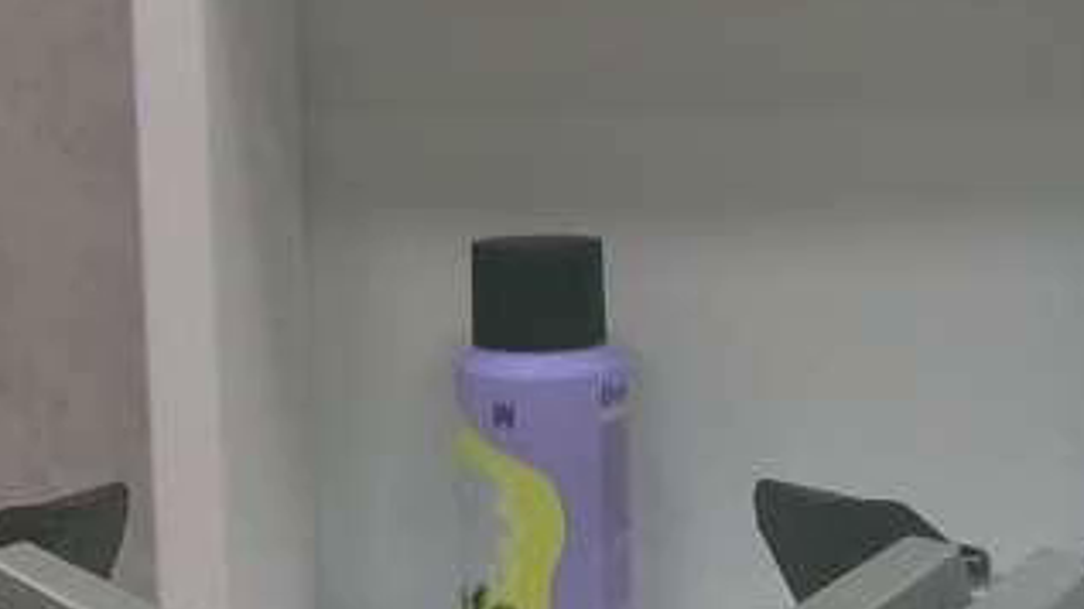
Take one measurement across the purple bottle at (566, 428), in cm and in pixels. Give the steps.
Actual span ≈ 4.2 cm
Edges: (462, 430), (627, 428)
Span in pixels = sqrt((627 - 462)^2 + (430 - 428)^2) = 165 px
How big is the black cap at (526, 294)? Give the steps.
Actual span ≈ 3.3 cm
Edges: (473, 294), (603, 294)
Span in pixels = 603 - 473 = 130 px
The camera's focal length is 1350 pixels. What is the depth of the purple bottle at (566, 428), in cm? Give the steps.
Distance from the camera = focal length * actual span / span in pixels = 1350 * 4.2 / 165 = 34.4 cm
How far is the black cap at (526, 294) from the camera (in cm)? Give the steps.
Distance from the camera = focal length * actual span / span in pixels = 1350 * 3.3 / 130 = 34.3 cm
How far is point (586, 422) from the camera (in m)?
0.330
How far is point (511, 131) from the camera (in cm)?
39.1
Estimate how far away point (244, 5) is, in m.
0.337
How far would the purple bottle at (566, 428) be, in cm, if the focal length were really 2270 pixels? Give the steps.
Distance from the camera = focal length * actual span / span in pixels = 2270 * 4.2 / 165 = 57.8 cm
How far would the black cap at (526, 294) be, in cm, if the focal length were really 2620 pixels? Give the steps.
Distance from the camera = focal length * actual span / span in pixels = 2620 * 3.3 / 130 = 66.5 cm
